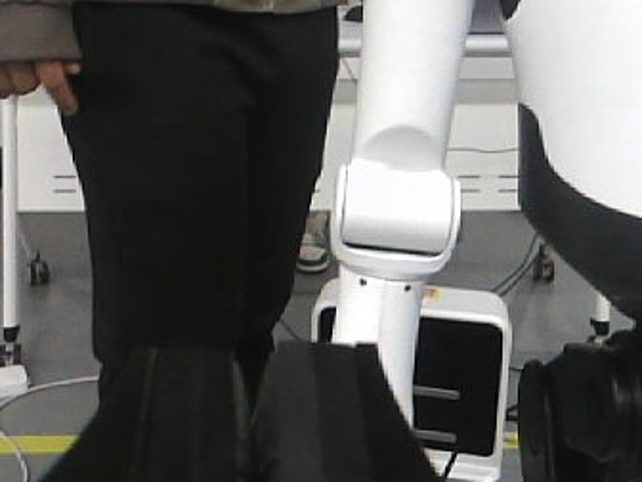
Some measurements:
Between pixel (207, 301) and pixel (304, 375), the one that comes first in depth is pixel (304, 375).
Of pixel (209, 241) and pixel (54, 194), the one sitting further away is pixel (54, 194).
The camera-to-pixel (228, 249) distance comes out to 1096 millimetres.
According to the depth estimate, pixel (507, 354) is 1806 millimetres from the camera.
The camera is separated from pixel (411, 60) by 710 millimetres.
